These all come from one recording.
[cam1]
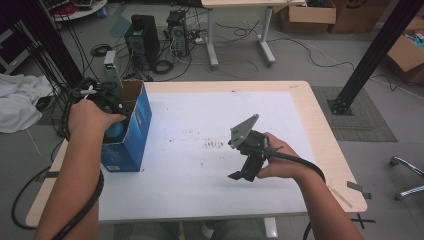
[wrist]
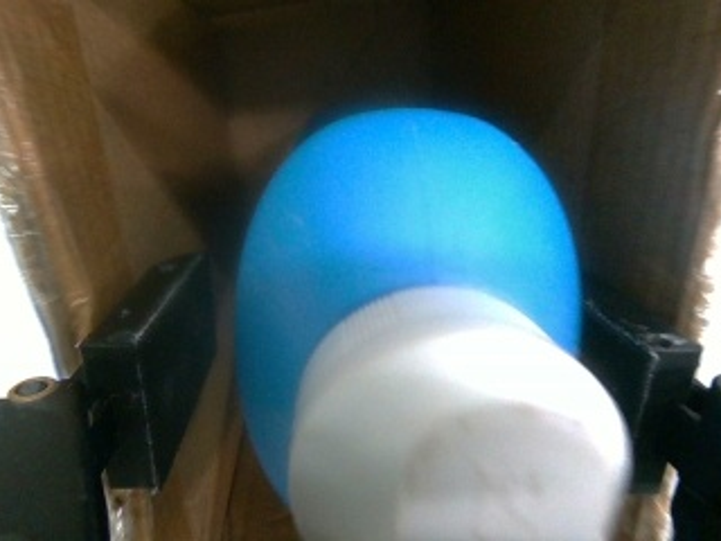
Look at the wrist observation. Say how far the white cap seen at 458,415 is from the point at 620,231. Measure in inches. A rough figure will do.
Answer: 2 inches.
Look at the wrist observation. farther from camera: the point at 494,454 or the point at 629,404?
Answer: The point at 629,404.
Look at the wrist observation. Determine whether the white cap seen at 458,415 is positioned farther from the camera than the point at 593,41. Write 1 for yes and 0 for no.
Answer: 0
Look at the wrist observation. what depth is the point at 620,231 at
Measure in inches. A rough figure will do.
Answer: 3 inches.
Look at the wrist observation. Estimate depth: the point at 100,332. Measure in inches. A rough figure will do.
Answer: 3 inches.
